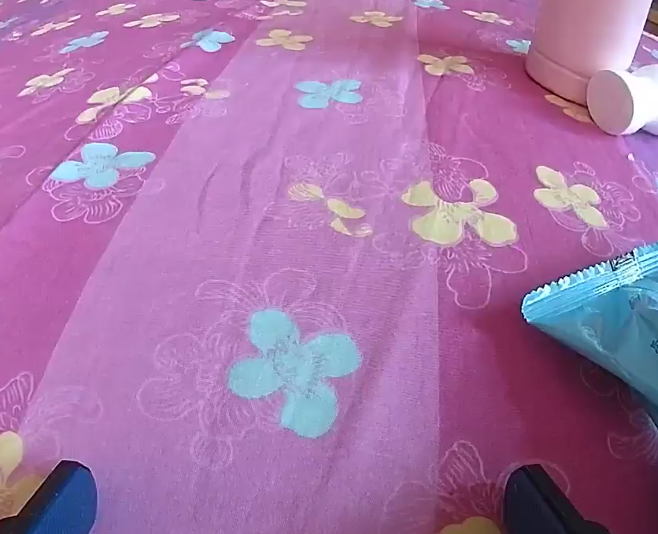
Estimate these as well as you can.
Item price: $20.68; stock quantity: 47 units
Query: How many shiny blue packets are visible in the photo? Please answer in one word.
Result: One
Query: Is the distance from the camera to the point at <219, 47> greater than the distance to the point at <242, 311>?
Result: yes
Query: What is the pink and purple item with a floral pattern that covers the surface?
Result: A floral cloth
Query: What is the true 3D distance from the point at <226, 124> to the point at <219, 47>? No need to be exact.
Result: ~11 centimetres
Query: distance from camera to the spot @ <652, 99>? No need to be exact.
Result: ~23 centimetres
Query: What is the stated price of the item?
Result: The stated price of the item is $20.68.
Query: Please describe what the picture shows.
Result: The picture shows a pink and purple cloth patterned with blue and yellow flowers, with a shiny blue packet and pink objects on the right and two dark gripper tips at the bottom edge.
